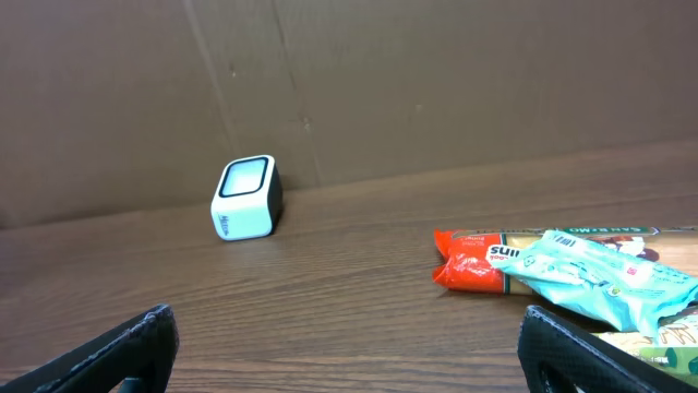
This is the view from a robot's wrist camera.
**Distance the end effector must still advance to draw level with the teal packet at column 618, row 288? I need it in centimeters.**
12.5 centimeters

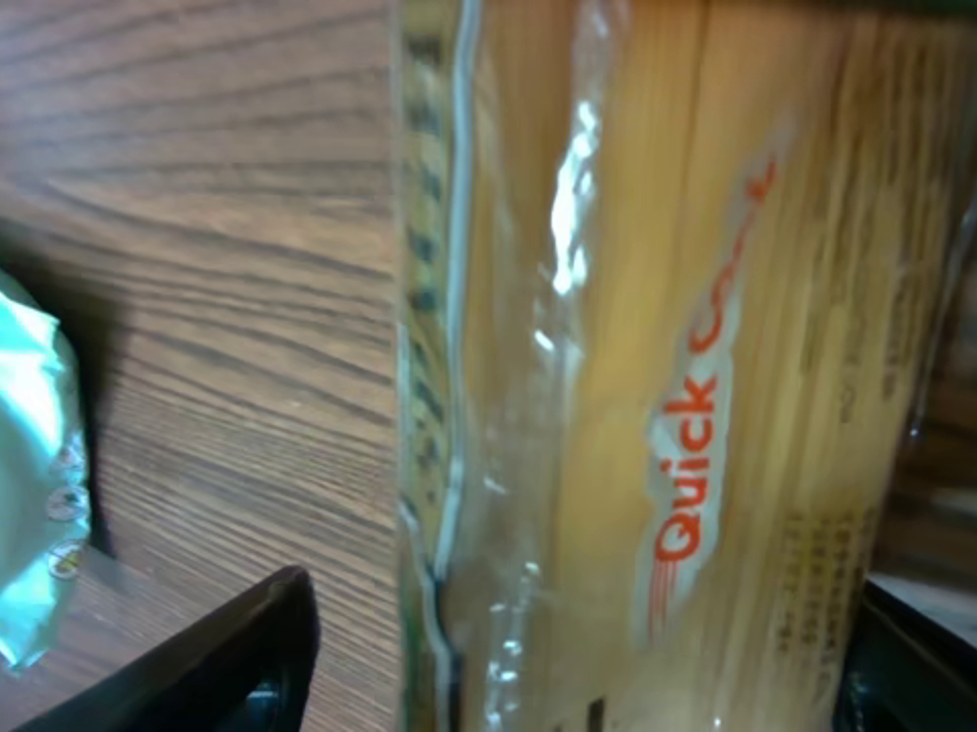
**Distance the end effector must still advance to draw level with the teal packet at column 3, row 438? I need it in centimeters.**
8.1 centimeters

